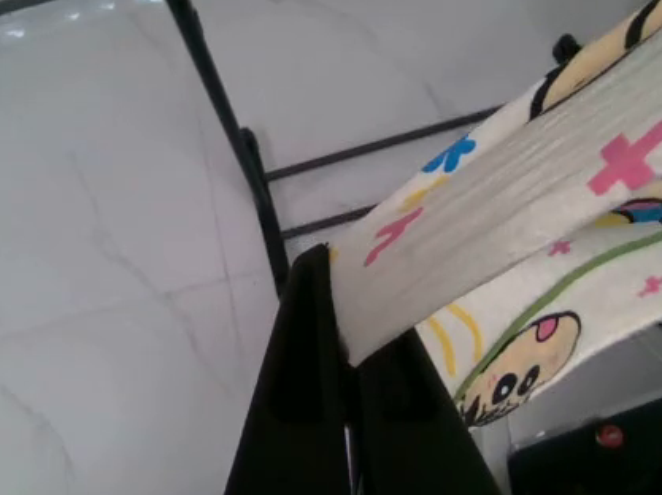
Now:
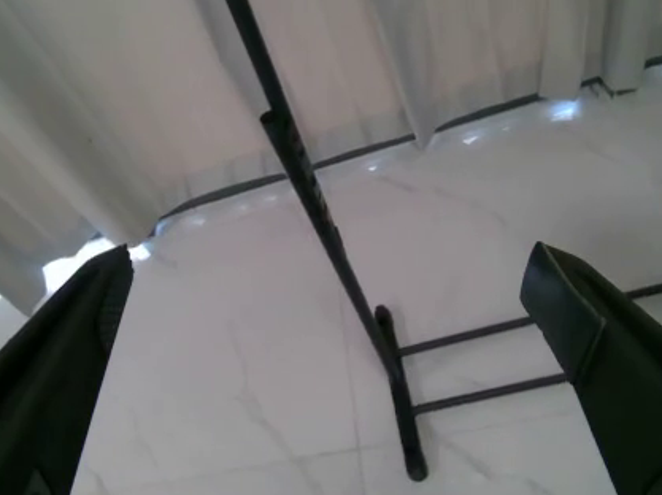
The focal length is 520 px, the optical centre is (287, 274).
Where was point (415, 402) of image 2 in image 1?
[283, 227]
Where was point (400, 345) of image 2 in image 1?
[267, 169]
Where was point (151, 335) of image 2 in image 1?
out of view
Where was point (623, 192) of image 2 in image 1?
[487, 8]
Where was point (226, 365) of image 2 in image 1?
[72, 202]
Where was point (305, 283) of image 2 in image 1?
[158, 106]
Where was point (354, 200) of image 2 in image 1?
[210, 9]
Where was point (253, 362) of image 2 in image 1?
[104, 197]
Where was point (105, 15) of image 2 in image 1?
out of view
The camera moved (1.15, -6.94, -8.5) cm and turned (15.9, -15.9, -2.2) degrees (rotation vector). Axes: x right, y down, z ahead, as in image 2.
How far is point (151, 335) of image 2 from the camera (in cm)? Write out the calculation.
Match in image 1: out of view, so can't triangulate
Depth by eye ≈ 148.3 cm
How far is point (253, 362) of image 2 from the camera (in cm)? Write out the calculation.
Match in image 1: (104, 197)
Lens distortion: small
Corrected for the turn = (104, 197) rotated by (-15.9, 15.9, 2.2) degrees = (257, 339)
Shift in y = 339 - 362 = -23 px
Pixels from centre = 339 - 274 = 65 px
Depth = (focal length × move down - pixels from centre × move ahead) / shift = (520 × (-6.94) - 65 × (-8.5)) / (-23) = (-3608.8 - (-552.5)) / (-23) = -3056.3 / (-23) = 132.9 cm
